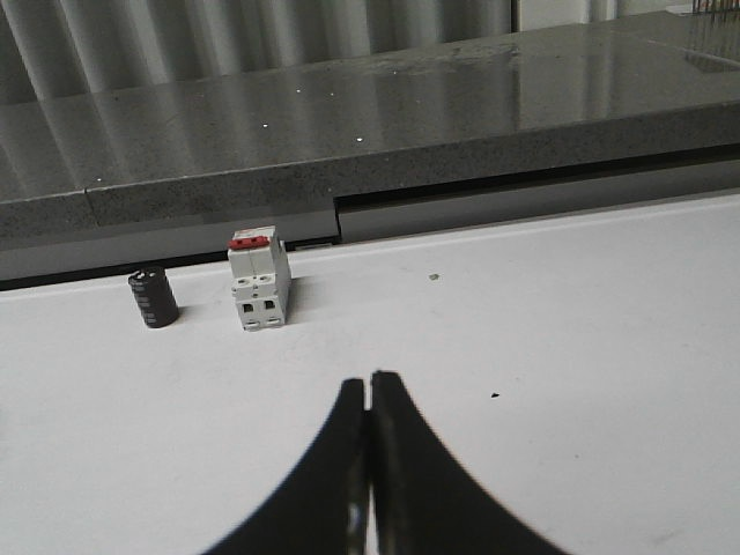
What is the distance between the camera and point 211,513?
12.58 inches

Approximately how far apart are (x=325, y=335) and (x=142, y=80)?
2.856 feet

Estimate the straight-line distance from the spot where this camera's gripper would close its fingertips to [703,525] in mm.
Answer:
241

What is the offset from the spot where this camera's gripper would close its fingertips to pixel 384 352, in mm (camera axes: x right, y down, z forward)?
(11, 34, 308)

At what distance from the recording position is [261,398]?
0.398 m

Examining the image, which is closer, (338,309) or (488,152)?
(338,309)

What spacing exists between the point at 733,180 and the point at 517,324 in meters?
0.319

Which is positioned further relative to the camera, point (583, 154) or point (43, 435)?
point (583, 154)

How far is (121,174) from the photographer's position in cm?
57.6

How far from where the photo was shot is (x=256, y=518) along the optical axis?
0.068m

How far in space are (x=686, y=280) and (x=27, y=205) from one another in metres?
0.584

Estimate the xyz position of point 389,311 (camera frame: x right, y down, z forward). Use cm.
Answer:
(1.9, 3.9, 47.0)

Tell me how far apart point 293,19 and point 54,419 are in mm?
842

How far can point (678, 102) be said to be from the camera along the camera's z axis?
0.541 m

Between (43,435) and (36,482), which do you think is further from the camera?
(43,435)

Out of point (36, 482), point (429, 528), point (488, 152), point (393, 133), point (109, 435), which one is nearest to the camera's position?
point (429, 528)

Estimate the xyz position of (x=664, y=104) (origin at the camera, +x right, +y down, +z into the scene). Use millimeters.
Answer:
(280, -150, 540)

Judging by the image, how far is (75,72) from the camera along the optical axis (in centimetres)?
110.1

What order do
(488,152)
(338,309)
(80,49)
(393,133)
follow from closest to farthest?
(338,309), (488,152), (393,133), (80,49)

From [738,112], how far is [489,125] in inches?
8.70

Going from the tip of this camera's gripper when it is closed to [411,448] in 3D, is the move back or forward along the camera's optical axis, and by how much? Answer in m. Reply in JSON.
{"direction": "back", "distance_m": 0.032}

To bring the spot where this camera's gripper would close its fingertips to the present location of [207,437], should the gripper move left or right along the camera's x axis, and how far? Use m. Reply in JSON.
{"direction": "left", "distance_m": 0.106}

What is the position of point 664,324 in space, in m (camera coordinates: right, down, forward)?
(0.212, 0.043, 0.409)

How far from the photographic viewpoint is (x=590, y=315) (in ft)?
1.412

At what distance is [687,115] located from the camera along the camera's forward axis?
1.718ft

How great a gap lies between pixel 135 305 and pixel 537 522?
403 mm

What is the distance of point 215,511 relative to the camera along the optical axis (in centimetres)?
32.1
